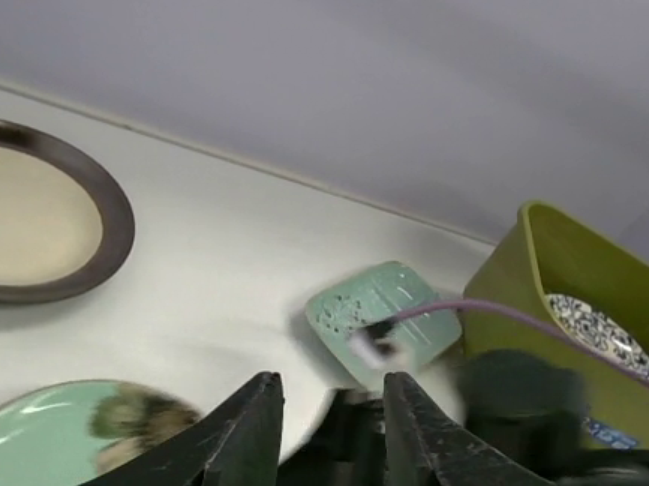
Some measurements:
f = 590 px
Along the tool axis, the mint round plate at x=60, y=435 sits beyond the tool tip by 5 inches.
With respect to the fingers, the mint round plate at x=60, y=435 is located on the left.
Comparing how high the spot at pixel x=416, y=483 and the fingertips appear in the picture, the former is lower.
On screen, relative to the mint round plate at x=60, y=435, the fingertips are higher.
